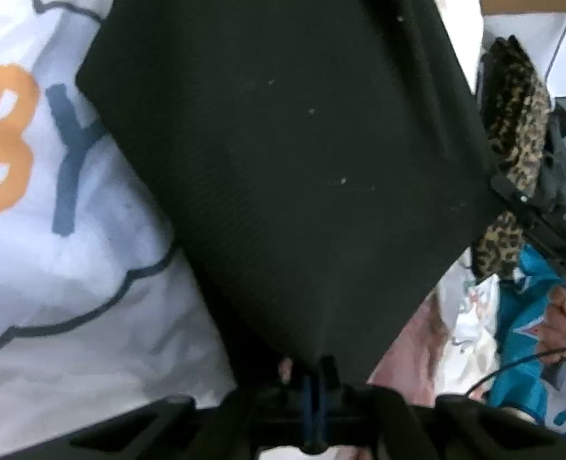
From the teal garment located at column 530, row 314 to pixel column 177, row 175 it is 0.621 m.
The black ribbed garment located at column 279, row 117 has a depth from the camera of 0.183 m.
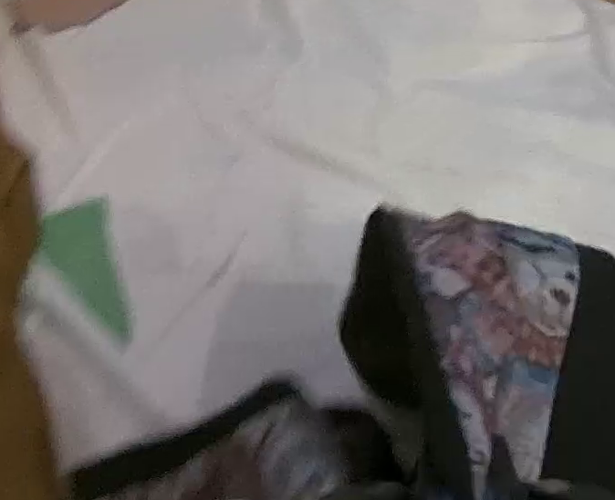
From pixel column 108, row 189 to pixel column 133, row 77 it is 0.067 m.
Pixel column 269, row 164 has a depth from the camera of 0.299 m.
